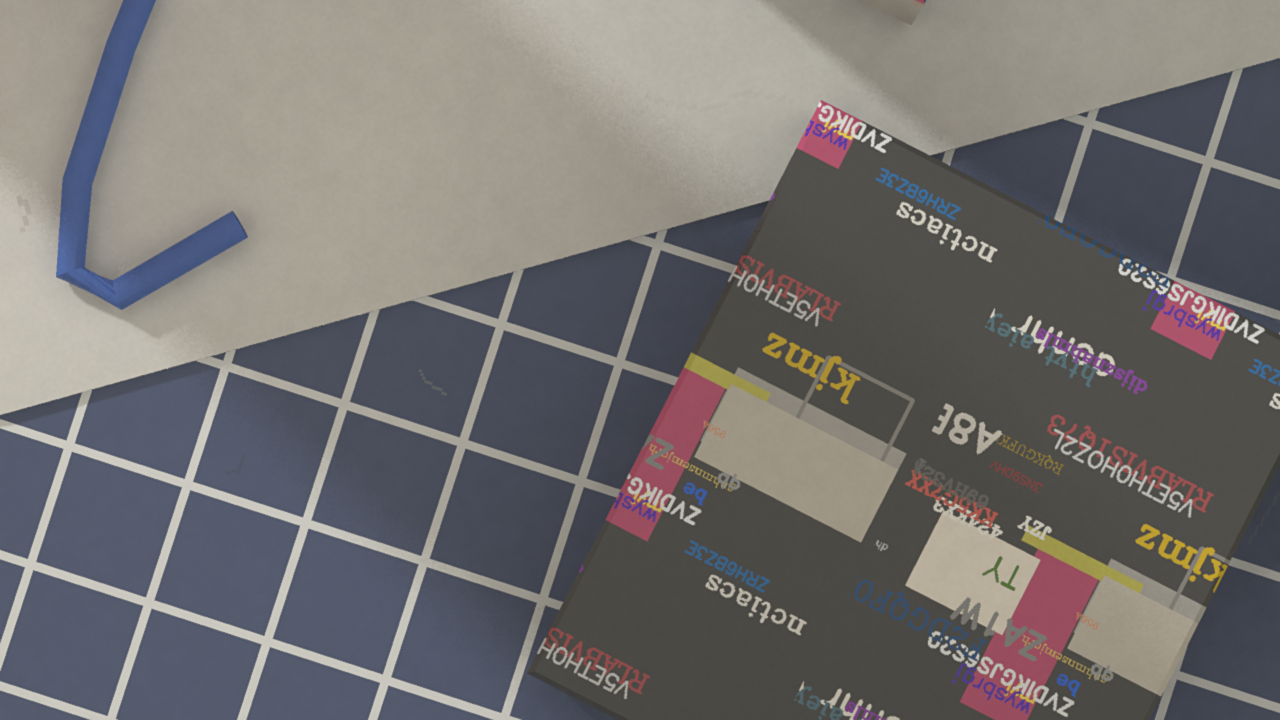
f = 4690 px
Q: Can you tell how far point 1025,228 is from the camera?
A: 0.647 m
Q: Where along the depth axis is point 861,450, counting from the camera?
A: 0.647 m
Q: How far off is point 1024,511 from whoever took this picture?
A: 0.646 m
